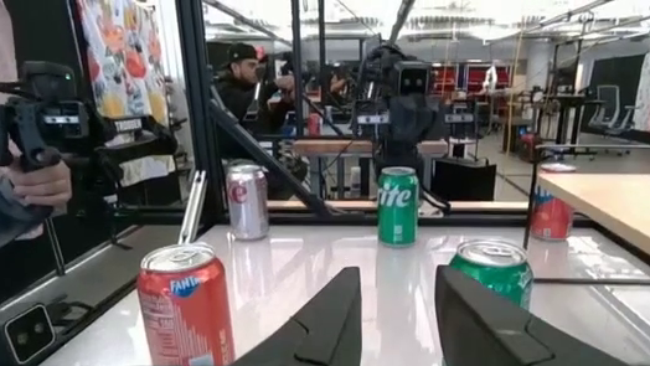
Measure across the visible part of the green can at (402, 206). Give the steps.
Physical span ~ 6.3 cm
Edges: (377, 206), (417, 206)
Span in pixels = 417 - 377 = 40 px
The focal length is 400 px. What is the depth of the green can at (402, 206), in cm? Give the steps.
Distance from the camera = focal length * physical span / span in pixels = 400 * 6.3 / 40 = 63.0 cm
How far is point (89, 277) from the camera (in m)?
0.558
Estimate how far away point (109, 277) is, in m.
0.558
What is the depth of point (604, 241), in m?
0.659
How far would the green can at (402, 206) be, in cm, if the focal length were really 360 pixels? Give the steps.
Distance from the camera = focal length * physical span / span in pixels = 360 * 6.3 / 40 = 56.7 cm
